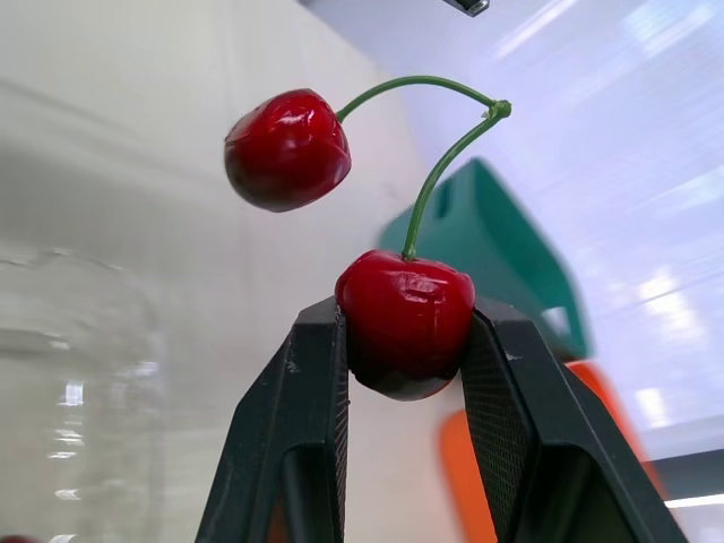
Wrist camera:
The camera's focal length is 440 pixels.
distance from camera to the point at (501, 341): 7.2 cm
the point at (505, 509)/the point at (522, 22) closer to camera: The point at (505, 509)
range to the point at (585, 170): 74.5 cm
